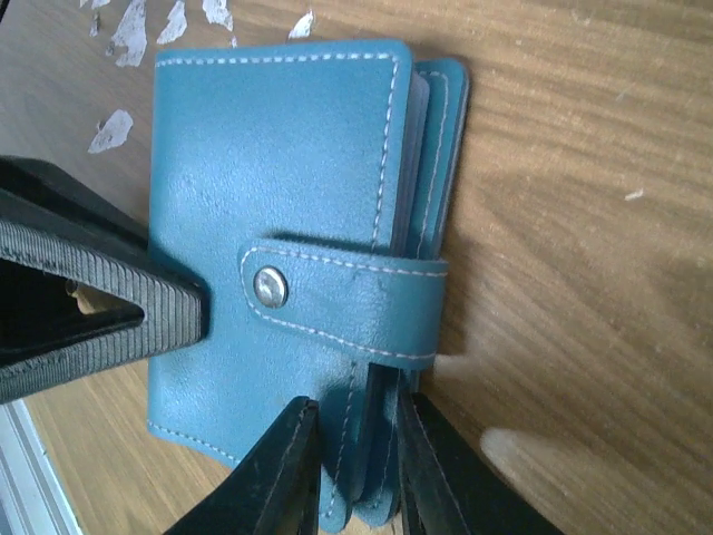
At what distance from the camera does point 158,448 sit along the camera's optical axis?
15.4 centimetres

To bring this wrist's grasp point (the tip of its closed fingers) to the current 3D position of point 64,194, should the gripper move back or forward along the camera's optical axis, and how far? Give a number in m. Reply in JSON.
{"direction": "forward", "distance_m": 0.031}

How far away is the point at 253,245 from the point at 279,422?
39 millimetres

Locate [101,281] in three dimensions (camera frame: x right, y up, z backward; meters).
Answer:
(-0.063, -0.003, -0.107)

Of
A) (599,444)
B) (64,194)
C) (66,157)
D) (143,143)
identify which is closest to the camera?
(599,444)

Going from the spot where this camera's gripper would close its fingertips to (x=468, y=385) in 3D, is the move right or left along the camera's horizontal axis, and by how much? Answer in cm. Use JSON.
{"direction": "right", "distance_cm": 2.2}

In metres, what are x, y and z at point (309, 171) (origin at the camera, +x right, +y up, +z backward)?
(-0.010, 0.021, -0.092)

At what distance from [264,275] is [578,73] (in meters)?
0.07

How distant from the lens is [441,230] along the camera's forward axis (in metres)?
0.09

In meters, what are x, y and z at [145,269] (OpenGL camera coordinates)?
(-0.053, 0.000, -0.109)

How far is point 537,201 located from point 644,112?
0.073ft

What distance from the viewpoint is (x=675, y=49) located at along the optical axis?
7.2 centimetres

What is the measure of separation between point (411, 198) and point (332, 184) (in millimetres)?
17

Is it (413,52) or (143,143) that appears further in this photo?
(143,143)

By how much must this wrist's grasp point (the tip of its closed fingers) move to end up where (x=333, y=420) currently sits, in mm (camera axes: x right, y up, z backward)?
(-6, 0, 2)

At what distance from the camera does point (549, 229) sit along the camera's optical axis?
8.2cm

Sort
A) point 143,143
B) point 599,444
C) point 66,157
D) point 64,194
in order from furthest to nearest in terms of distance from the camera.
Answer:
point 66,157 > point 143,143 > point 64,194 > point 599,444

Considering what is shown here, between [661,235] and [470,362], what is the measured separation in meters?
0.04

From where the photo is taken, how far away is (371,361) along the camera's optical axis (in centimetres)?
8.6

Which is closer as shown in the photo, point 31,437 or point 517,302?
point 517,302

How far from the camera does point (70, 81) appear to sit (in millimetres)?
204

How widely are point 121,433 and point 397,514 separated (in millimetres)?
123

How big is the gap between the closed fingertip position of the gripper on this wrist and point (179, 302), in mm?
53

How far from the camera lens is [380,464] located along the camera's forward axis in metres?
0.10

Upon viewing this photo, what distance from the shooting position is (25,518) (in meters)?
0.22

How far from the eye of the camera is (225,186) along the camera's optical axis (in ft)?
0.34

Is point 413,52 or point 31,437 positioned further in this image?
point 31,437
